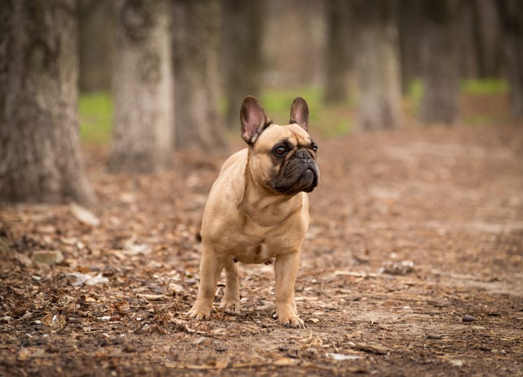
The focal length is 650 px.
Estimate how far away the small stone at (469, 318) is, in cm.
541.4
